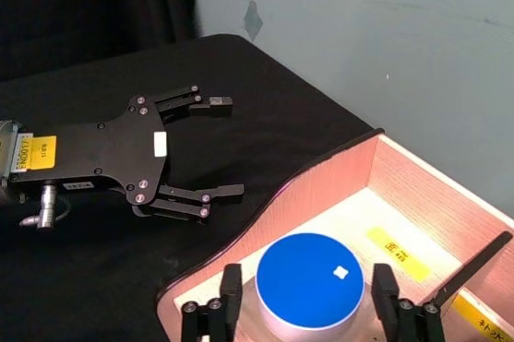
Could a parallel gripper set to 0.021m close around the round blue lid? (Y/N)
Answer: N
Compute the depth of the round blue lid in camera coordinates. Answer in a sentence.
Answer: It's about 0.156m away.
